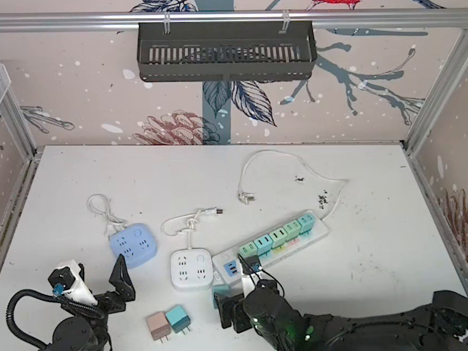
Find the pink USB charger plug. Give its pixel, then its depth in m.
(158, 323), 0.870 m
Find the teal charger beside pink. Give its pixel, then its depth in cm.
(179, 319), 86.8 cm
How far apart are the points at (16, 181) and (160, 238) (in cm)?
51.4
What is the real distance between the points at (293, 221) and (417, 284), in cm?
32.8
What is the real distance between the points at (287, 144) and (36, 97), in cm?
76.6
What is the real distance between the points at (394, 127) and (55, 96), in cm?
101.0
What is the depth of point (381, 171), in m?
1.166
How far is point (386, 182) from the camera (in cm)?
113.6
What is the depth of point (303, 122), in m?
1.222
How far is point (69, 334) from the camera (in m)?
0.606
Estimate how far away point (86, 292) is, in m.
0.692
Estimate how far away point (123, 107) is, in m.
1.171
